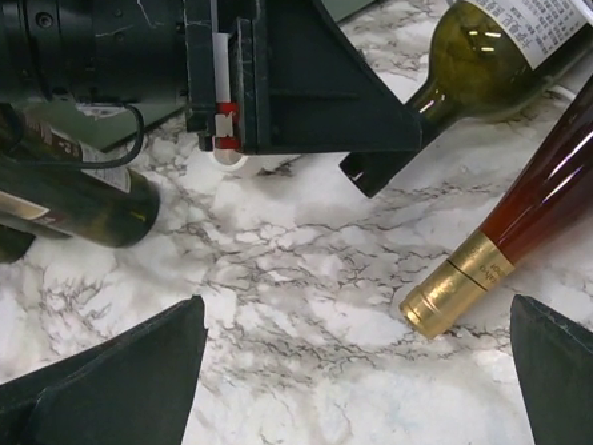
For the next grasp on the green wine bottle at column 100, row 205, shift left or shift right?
Left
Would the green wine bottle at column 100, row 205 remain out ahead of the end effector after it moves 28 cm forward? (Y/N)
N
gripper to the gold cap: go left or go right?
Right
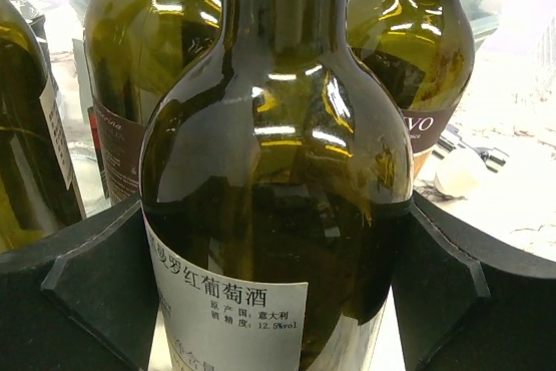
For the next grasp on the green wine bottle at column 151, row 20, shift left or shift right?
Left
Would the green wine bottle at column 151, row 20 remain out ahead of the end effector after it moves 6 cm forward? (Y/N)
N
